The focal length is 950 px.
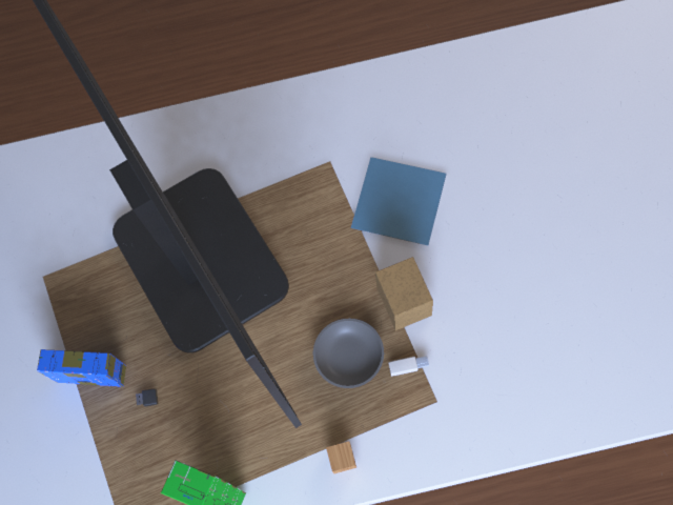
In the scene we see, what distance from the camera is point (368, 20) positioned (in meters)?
2.13

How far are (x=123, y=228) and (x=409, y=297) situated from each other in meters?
0.41

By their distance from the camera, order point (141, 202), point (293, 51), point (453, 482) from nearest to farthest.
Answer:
point (141, 202)
point (453, 482)
point (293, 51)

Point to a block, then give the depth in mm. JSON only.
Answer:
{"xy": [341, 458], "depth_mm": 1144}

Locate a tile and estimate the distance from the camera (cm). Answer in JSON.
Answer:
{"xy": [399, 201], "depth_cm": 127.4}

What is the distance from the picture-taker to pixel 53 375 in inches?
46.31

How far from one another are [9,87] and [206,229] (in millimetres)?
1092

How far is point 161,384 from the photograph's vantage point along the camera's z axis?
47.94 inches

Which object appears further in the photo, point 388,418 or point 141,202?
point 388,418

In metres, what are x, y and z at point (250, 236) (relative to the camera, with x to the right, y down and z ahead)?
(-0.114, -0.022, 1.265)

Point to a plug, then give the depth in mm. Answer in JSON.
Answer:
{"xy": [147, 398], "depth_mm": 1204}

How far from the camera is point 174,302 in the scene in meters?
1.24

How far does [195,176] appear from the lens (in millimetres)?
1299

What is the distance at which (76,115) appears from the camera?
6.918 ft

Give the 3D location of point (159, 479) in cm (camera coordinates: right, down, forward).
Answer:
(-22.0, 28.1, 117.9)

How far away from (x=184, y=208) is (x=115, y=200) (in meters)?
0.10

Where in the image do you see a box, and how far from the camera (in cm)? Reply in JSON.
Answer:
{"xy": [404, 294], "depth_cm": 116.0}

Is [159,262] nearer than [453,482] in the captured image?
No

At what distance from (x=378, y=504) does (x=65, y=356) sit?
829 mm

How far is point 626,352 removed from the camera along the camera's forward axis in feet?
3.91

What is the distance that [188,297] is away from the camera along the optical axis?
4.078ft
